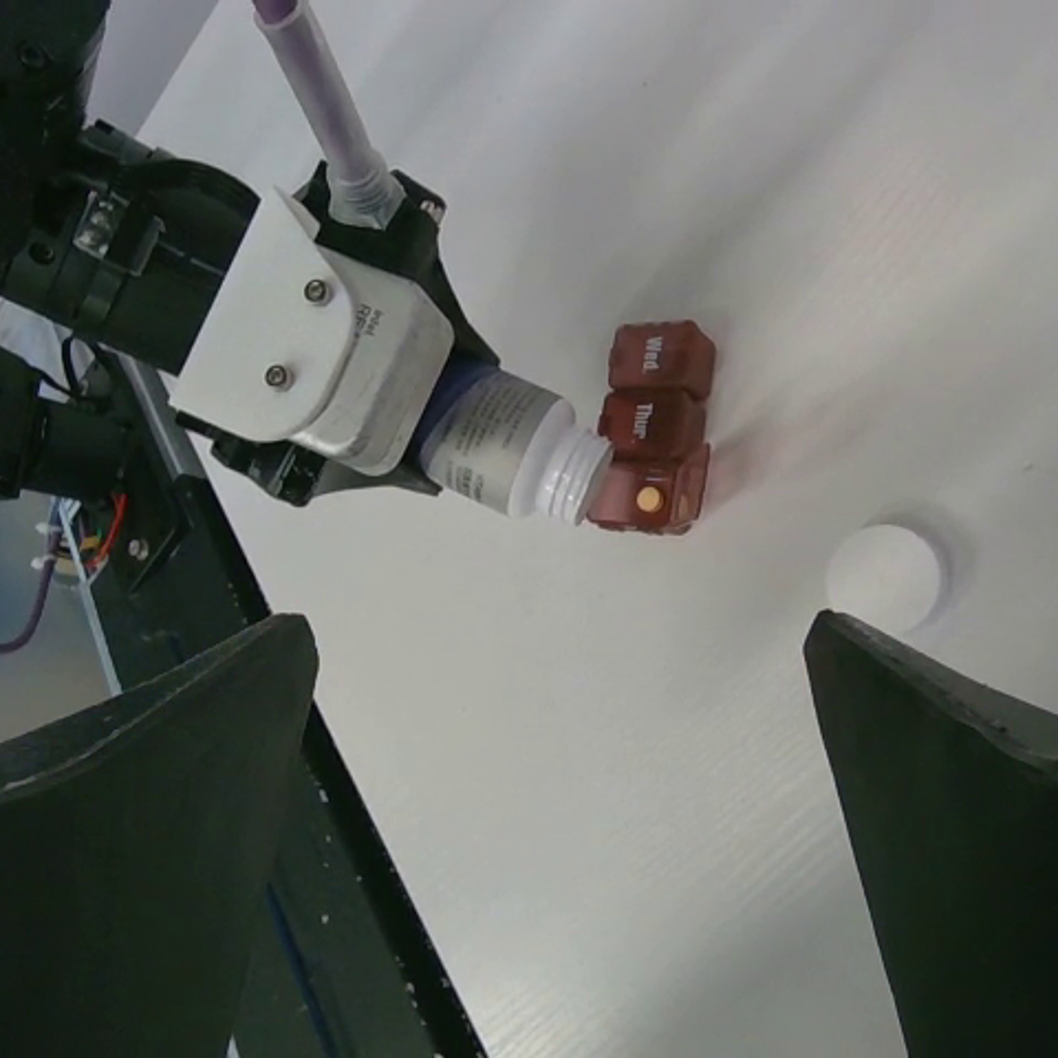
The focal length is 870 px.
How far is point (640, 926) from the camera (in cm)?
33.2
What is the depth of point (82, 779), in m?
0.08
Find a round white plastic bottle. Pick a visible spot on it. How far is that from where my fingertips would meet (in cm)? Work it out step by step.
Where the fingertips would meet: pixel (557, 631), depth ≈ 14.9 cm
Round white plastic bottle: pixel (499, 439), depth ≈ 30.8 cm
Ahead = object depth - fingertip depth = 30.8 - 14.9 = 15.9 cm
Right of the fingertips ≈ -2.2 cm
Down from the fingertips ≈ -5.0 cm
Total distance = √(ahead² + right² + down²) = √(15.9² + (-2.2)² + (-5.0)²) = 16.8 cm
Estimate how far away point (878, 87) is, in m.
0.34
